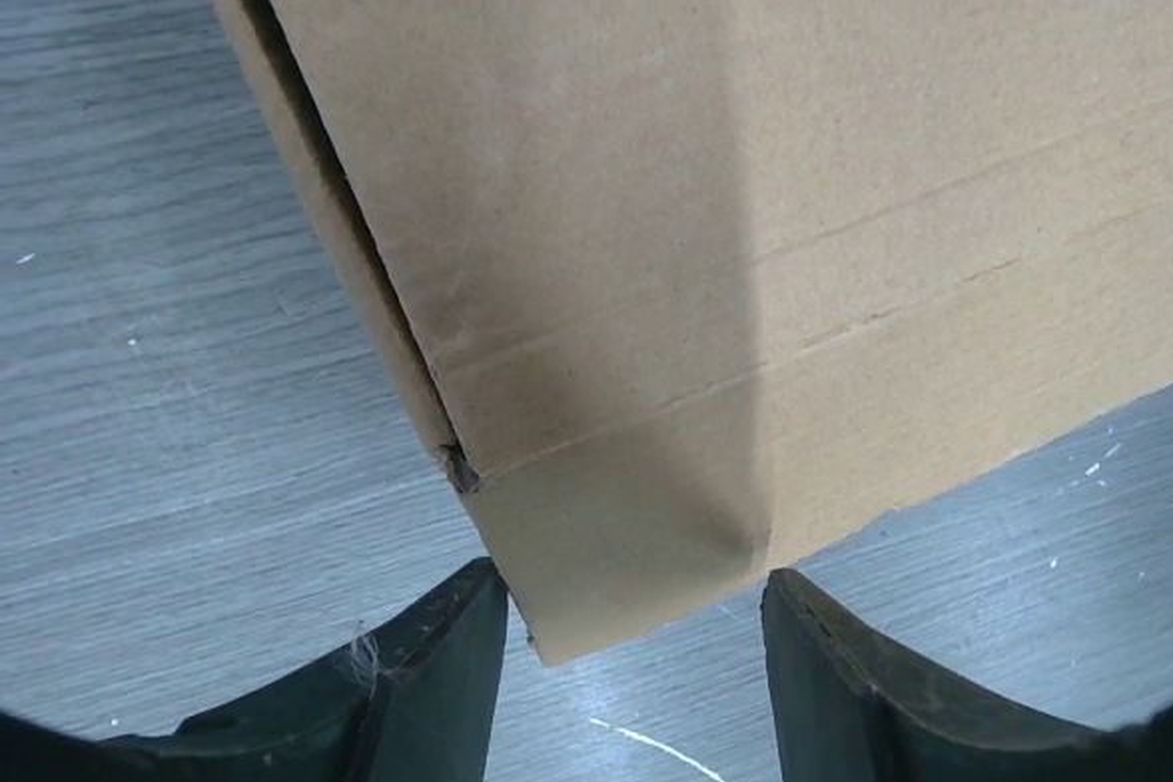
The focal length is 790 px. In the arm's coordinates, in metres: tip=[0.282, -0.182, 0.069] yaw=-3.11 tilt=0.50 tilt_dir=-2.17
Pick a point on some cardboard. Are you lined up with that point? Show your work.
Cardboard: at (721, 278)
Where the gripper would land: (627, 569)
Offset right in the picture ≈ 0.012 m
Offset up in the picture ≈ 0.057 m
Picture right, in the arm's axes = (cos(yaw), sin(yaw)) = (cos(-3.11), sin(-3.11)) = (-1.000, -0.032)
Picture up, in the arm's axes = (-sin(yaw), cos(yaw)) = (0.032, -1.000)
Move = offset right · picture right + offset up · picture up = 0.012 · (-1.000, -0.032) + 0.057 · (0.032, -1.000) = (-0.010, -0.057) m
New position = tip + move = (0.282, -0.182) + (-0.010, -0.057) = (0.272, -0.239) m
Length of the move = √((-0.010)² + (-0.057)²) = 0.058 m
Lined up (within 0.02 m)? 0.058 ≥ 0.02, so no
